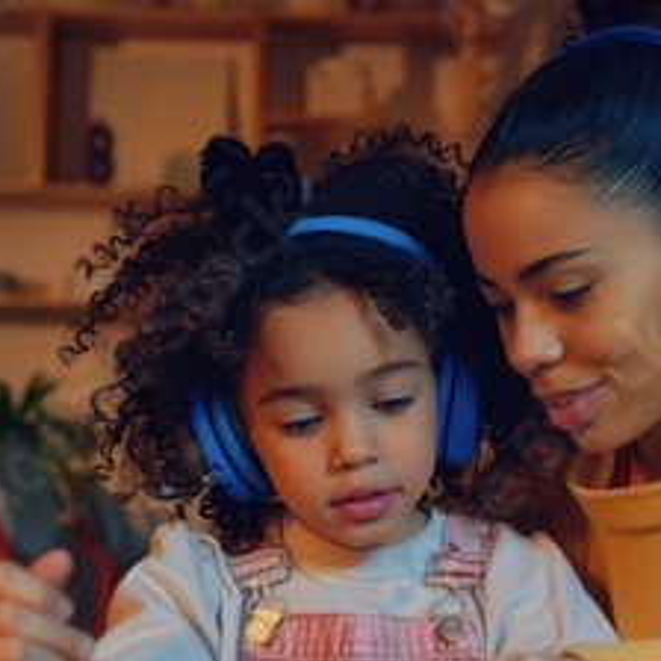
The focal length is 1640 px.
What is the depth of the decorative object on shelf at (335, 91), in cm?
540.2
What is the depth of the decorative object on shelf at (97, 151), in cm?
532.0
